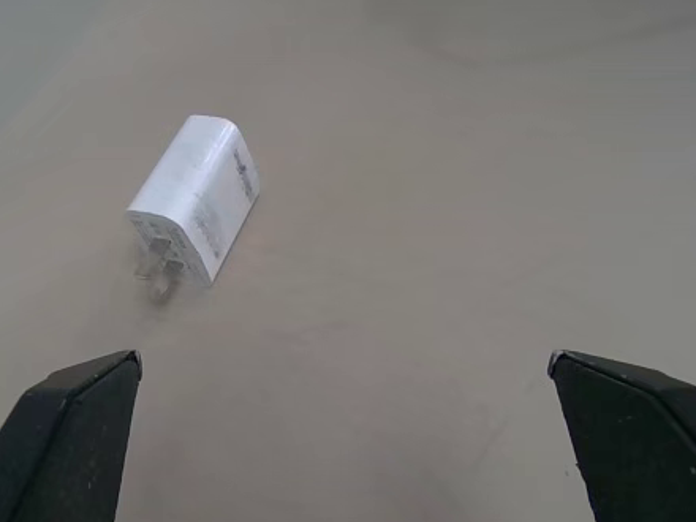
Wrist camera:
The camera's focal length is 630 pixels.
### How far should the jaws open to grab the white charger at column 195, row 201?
Something like 3.7 cm.

